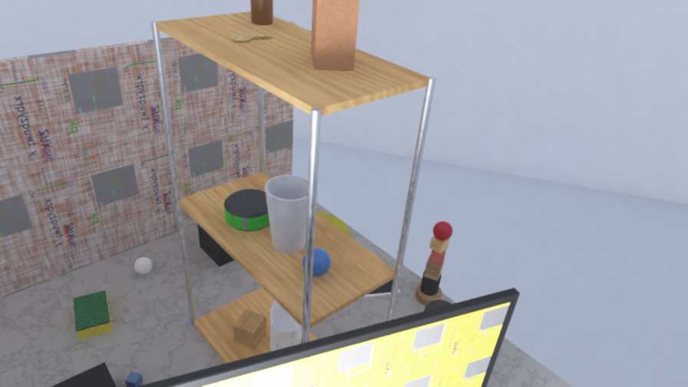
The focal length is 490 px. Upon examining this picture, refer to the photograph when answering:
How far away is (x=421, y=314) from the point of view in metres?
0.42

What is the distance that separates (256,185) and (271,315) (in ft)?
0.81

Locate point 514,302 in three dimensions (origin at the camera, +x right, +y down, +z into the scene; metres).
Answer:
(0.158, 0.101, 0.458)

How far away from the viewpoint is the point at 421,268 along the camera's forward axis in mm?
2436

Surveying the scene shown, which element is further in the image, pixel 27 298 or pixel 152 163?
pixel 152 163

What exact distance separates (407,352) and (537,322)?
1.97 m

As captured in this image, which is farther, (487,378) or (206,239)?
(206,239)

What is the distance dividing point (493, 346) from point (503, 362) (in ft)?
2.00

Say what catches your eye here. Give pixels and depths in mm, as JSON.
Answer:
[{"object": "block", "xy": [432, 270], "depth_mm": 1119}, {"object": "ball", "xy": [319, 262], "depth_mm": 717}]

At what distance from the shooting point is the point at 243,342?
1004 mm

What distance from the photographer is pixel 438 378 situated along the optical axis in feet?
1.57

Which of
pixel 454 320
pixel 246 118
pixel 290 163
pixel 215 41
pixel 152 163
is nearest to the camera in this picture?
pixel 454 320

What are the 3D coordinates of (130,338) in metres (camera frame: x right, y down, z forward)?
(-0.438, 0.297, 1.014)

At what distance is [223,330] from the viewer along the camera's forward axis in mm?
1037

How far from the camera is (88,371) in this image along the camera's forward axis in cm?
87.4

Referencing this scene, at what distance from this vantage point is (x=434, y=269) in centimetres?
111.6

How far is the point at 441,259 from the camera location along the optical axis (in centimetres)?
109.7

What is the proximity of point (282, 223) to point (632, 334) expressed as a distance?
204.5cm
